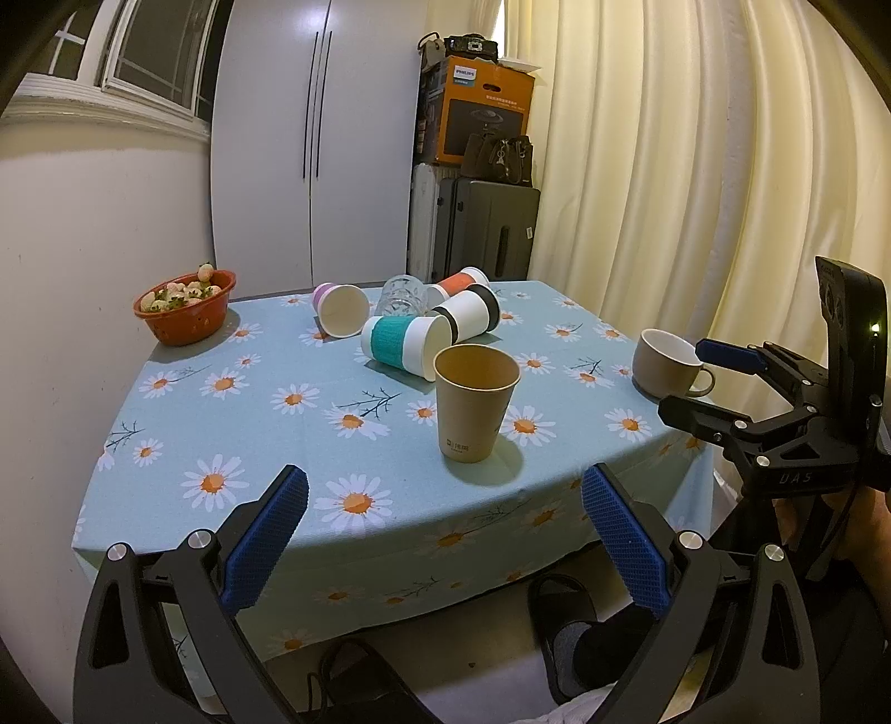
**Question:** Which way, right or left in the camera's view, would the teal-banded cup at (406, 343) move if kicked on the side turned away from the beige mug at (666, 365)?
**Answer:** right

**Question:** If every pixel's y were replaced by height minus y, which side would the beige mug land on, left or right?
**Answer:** right

